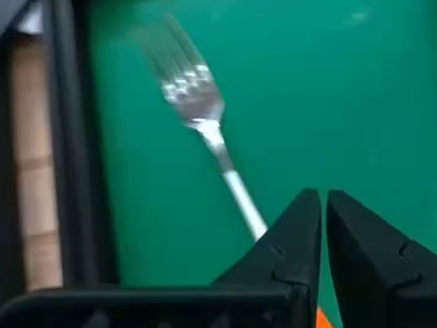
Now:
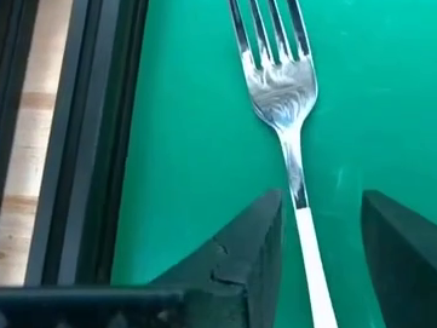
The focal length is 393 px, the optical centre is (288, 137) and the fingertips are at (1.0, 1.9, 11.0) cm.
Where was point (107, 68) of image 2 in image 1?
[81, 126]
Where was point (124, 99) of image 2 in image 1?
[92, 141]
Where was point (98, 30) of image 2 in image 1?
[69, 102]
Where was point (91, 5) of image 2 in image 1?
[58, 87]
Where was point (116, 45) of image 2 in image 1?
[83, 107]
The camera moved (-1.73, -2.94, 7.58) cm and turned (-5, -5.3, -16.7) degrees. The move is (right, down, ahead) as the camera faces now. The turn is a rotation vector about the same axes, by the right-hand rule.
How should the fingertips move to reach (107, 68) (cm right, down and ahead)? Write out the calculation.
Same point in image 1: (81, 126)
Lens distortion: small
With the camera's turn undone = (81, 126) rotated by (5, 5.3, 16.7) degrees = (139, 41)
Parallax in x = 139 − 107 = 32 px
Pixels from centre = 139 − 288 = -149 px
Depth = (focal length × move right − pixels from centre × move ahead) ÷ parallax = (393 × (-1.73) − (-149) × 7.58) ÷ 32 = (-679.89 − (-1129.42)) ÷ 32 = 449.53 ÷ 32 = 14.0 cm
Right of the camera = (x − centre x) × depth ÷ focal length = (107 − 288) × 14.0 ÷ 393 = -6.4 cm
Down from the camera = (y − centre y) × depth ÷ focal length = (68 − 137) × 14.0 ÷ 393 = -2.5 cm
From the fingertips = (right, down, depth) − fingertips = (-6.4, -2.5, 14.0) − (1.0, 1.9, 11.0) = (-7.4, -4.4, 3.0) cm
Between the fingers? no
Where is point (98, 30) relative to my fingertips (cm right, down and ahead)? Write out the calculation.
Same point in image 1: (69, 102)
Lens distortion: small
With the camera's turn undone = (69, 102) rotated by (5, 5.3, 16.7) degrees = (134, 15)
Parallax in x = 134 − 98 = 36 px
Pixels from centre = 134 − 288 = -154 px
Depth = (focal length × move right − pixels from centre × move ahead) ÷ parallax = (393 × (-1.73) − (-154) × 7.58) ÷ 36 = (-679.89 − (-1167.32)) ÷ 36 = 487.43 ÷ 36 = 13.5 cm
Right of the camera = (x − centre x) × depth ÷ focal length = (98 − 288) × 13.5 ÷ 393 = -6.5 cm
Down from the camera = (y − centre y) × depth ÷ focal length = (30 − 137) × 13.5 ÷ 393 = -3.7 cm
From the fingertips = (right, down, depth) − fingertips = (-6.5, -3.7, 13.5) − (1.0, 1.9, 11.0) = (-7.5, -5.6, 2.5) cm
Between the fingers? no
